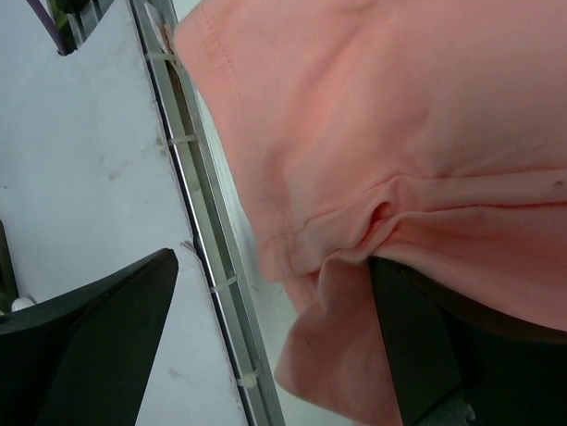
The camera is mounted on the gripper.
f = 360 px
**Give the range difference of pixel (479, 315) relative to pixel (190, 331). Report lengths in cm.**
Approximately -17.4 centimetres

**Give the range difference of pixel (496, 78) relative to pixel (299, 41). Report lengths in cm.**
Approximately -3.6 centimetres

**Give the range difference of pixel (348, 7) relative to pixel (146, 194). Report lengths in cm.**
Approximately -11.6 centimetres

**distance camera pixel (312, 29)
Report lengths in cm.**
Approximately 14.4 centimetres

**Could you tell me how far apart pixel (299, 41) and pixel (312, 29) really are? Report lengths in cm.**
Approximately 0.7 centimetres

